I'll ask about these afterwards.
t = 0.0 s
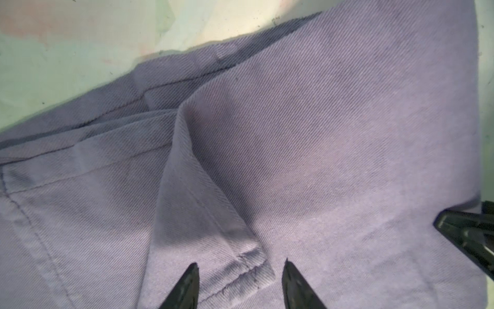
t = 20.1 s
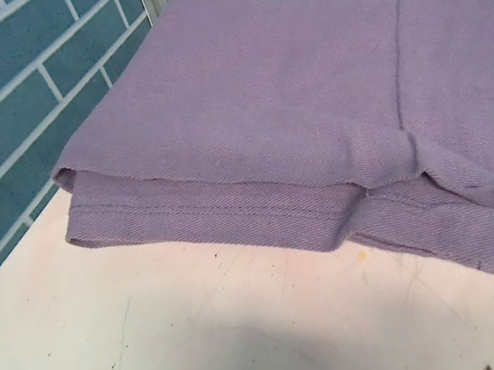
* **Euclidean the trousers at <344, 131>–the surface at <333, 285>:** 8.0 cm
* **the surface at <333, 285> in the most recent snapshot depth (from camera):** 19.4 cm
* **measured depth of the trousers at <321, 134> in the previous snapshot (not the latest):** 10.9 cm
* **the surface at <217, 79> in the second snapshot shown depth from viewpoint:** 27.0 cm
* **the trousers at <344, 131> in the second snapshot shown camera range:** 21.1 cm
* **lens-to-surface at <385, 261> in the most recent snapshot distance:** 19.5 cm
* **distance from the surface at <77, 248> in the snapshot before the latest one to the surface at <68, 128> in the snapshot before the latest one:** 8.0 cm
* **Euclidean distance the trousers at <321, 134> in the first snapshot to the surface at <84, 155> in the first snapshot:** 15.7 cm
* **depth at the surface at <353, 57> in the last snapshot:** 26.8 cm
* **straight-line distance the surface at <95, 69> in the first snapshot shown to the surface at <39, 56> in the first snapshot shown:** 3.3 cm
